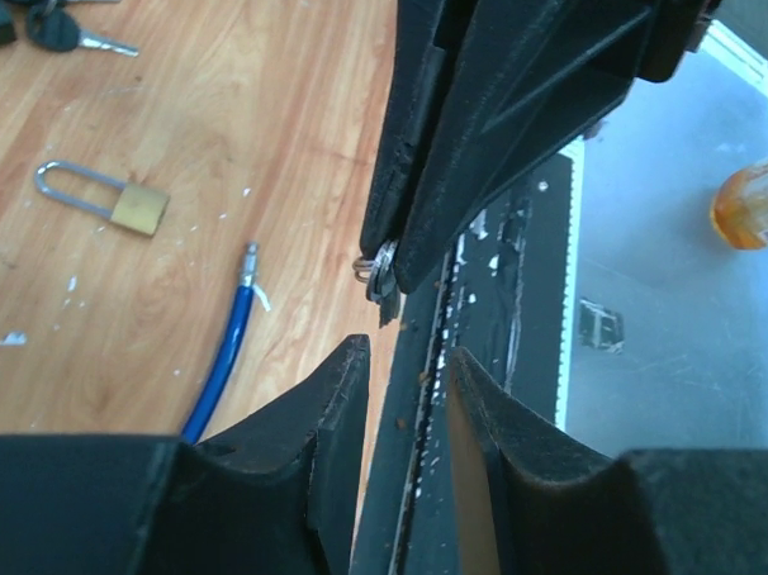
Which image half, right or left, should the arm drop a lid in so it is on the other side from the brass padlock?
Right.

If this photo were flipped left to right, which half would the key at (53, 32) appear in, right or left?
Right.

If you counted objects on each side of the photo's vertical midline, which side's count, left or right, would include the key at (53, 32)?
Left.

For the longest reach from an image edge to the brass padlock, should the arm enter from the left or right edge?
Right.

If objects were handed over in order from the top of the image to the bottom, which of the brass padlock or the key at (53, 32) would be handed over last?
The brass padlock.

